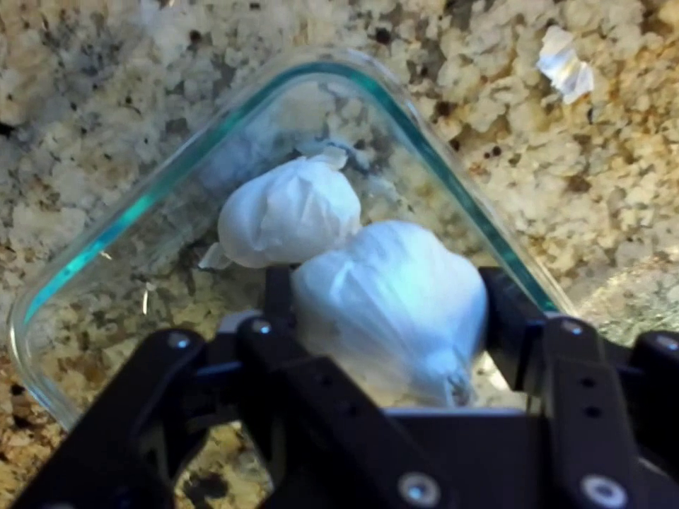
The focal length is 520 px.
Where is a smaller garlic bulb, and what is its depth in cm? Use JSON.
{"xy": [288, 211], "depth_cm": 18.2}
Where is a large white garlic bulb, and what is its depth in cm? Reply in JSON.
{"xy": [401, 297], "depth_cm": 13.4}
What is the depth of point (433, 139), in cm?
15.5
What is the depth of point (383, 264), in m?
0.138
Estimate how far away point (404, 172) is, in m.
0.217
